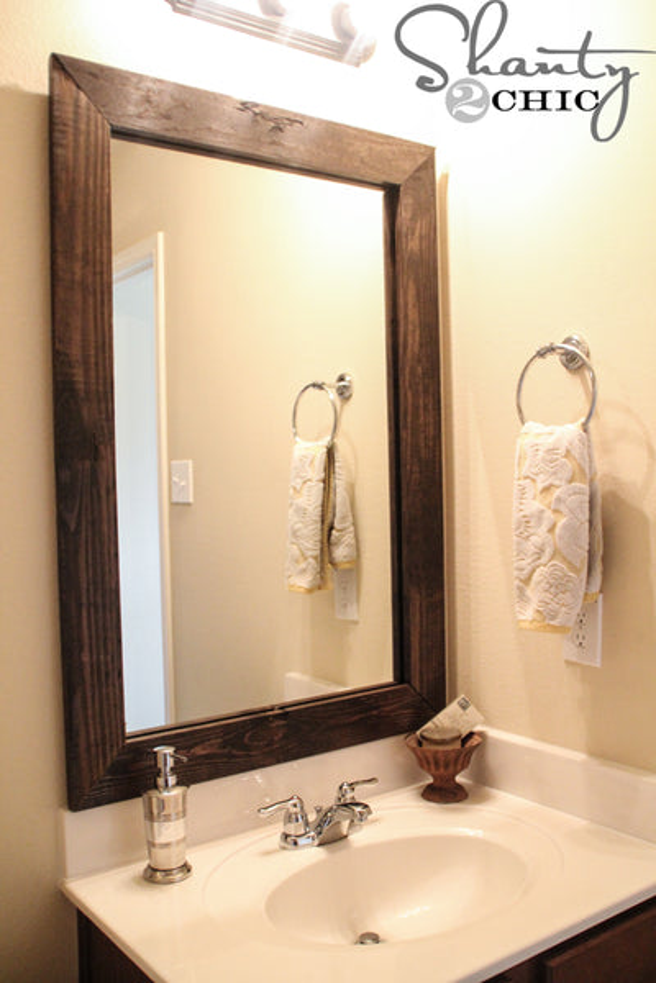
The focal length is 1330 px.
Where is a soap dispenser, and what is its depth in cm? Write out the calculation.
Location: (166, 823)
Endpoints: (166, 744), (166, 883)
Span in pixels = 883 - 744 = 139 px
True span: about 20.6 cm
Depth = focal length * true span / span in pixels = 1330 * 20.6 / 139 = 197.1 cm
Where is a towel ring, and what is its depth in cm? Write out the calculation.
Location: (569, 361)
Endpoints: (515, 398), (589, 353)
Span in pixels = sqrt((589 - 515)^2 + (398 - 353)^2) = 87 px
True span: about 14.0 cm
Depth = focal length * true span / span in pixels = 1330 * 14.0 / 87 = 214.0 cm
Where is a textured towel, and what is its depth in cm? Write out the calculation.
Location: (555, 526)
Endpoints: (555, 629), (556, 426)
Span in pixels = sqrt((556 - 555)^2 + (629 - 426)^2) = 203 px
True span: about 31.4 cm
Depth = focal length * true span / span in pixels = 1330 * 31.4 / 203 = 205.7 cm
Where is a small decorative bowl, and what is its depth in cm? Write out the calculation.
Location: (443, 767)
Endpoints: (443, 801), (445, 747)
Span in pixels = sqrt((445 - 443)^2 + (801 - 747)^2) = 54 px
True span: about 9.1 cm
Depth = focal length * true span / span in pixels = 1330 * 9.1 / 54 = 224.1 cm
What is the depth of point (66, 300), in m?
1.99
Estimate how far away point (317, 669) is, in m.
2.26
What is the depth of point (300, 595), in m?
2.26
